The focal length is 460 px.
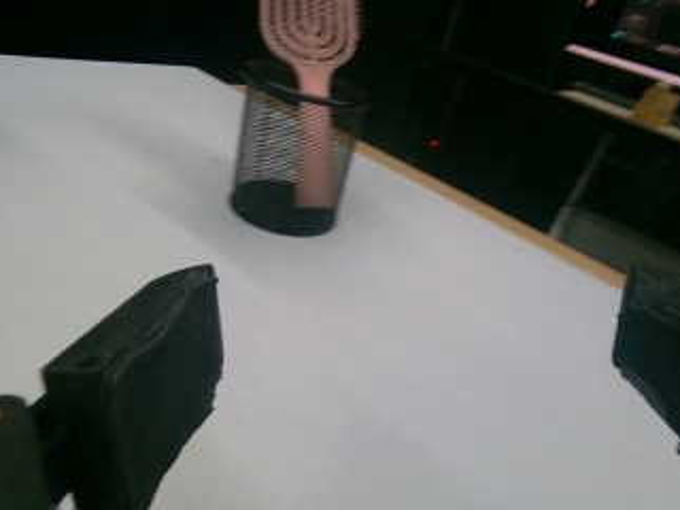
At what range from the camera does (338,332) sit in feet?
0.836

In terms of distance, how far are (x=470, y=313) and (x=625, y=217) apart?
1522 millimetres

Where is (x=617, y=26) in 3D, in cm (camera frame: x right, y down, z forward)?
(85.6, -70.7, 135.0)

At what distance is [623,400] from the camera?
258 mm

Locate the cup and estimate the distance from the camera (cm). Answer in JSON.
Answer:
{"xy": [296, 160], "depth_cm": 30.5}

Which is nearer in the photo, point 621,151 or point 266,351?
point 266,351

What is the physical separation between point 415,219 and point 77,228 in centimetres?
25.7

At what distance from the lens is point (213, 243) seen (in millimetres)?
300

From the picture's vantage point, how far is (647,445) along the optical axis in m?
0.230

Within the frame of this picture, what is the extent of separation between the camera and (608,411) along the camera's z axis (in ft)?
0.809

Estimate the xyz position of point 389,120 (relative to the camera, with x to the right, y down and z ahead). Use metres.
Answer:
(0.188, -0.502, 1.708)

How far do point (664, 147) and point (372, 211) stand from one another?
883 millimetres

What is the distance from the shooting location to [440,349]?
262 mm

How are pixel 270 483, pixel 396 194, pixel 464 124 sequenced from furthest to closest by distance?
pixel 464 124
pixel 396 194
pixel 270 483

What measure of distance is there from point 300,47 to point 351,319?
203 millimetres

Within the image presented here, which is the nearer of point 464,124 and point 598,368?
point 598,368

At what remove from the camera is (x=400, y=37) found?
131.1 cm

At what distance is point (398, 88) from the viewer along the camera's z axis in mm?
1645
